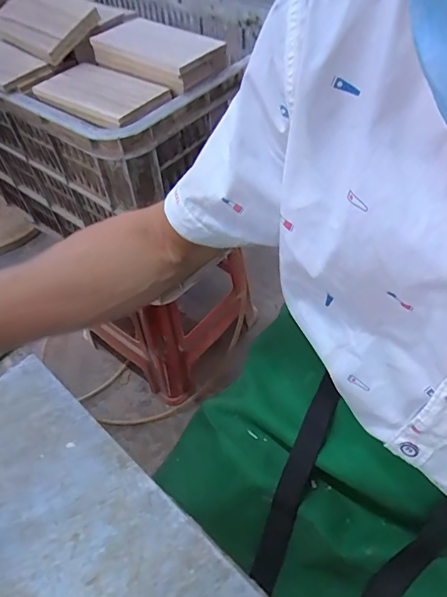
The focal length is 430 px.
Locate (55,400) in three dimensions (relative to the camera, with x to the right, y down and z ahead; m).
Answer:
(-0.158, 0.096, 0.405)

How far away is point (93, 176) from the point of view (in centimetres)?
56.8

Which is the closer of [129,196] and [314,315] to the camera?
[314,315]

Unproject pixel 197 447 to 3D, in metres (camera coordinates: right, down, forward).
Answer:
(-0.028, 0.161, 0.465)

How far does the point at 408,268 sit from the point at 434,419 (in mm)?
102

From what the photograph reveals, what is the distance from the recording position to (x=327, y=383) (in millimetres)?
406

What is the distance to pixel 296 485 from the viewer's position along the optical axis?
391 mm

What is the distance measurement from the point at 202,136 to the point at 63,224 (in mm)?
309

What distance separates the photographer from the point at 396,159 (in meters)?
0.218

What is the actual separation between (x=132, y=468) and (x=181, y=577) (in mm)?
91

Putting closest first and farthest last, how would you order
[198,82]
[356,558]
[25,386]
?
[356,558]
[25,386]
[198,82]

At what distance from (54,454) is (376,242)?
320 mm

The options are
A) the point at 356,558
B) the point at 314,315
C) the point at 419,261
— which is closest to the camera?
the point at 419,261

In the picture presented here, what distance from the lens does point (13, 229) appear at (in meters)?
1.507

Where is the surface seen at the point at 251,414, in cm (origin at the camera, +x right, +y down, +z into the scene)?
(2.9, 12.0, 44.8)

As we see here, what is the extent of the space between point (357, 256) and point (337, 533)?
0.269 meters

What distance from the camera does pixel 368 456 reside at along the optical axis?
378mm

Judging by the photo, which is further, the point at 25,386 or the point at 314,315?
the point at 25,386

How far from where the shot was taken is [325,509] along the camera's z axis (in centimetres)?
39.7

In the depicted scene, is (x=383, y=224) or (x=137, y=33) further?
(x=137, y=33)

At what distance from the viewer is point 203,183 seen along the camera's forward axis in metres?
0.313

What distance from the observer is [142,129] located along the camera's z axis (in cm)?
47.7

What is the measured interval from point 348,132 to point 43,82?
45.1cm
